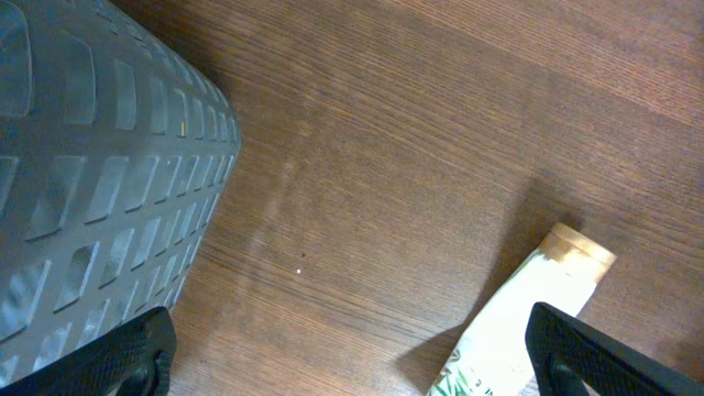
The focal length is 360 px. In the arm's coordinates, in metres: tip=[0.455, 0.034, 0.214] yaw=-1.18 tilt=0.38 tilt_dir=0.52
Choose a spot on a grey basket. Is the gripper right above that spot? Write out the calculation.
Grey basket: pixel (121, 133)
Going straight down, the gripper lands at: (365, 217)
Gap right in the image: about -0.083 m
Gap up in the image: about 0.054 m
Image right, in the arm's axes = (cos(yaw), sin(yaw)) = (cos(-1.18), sin(-1.18)) = (0.381, -0.925)
Image up, in the arm's axes = (-sin(yaw), cos(yaw)) = (0.925, 0.381)
Move = gap right * image right + gap up * image up = -0.083 * (0.381, -0.925) + 0.054 * (0.925, 0.381) = (0.018, 0.097) m
Goal = tip + move = (0.455, 0.034) + (0.018, 0.097) = (0.473, 0.131) m
Distance to move = sqrt(0.018^2 + 0.097^2) = 0.099 m
Lined up (within 0.02 m)? 0.099 >= 0.02, so no
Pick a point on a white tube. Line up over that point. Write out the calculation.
White tube: pixel (487, 369)
Going straight down, the gripper lands at: (365, 217)
Gap right in the image: about 0.102 m
Gap up in the image: about -0.121 m
Image right, in the arm's axes = (cos(yaw), sin(yaw)) = (cos(-1.18), sin(-1.18)) = (0.381, -0.925)
Image up, in the arm's axes = (-sin(yaw), cos(yaw)) = (0.925, 0.381)
Move = gap right * image right + gap up * image up = 0.102 * (0.381, -0.925) + (-0.121) * (0.925, 0.381) = (-0.073, -0.140) m
Goal = tip + move = (0.455, 0.034) + (-0.073, -0.140) = (0.382, -0.106) m
Distance to move = sqrt((-0.073)^2 + (-0.140)^2) = 0.158 m
Lined up to begin with (within 0.02 m)? 0.158 >= 0.02, so no
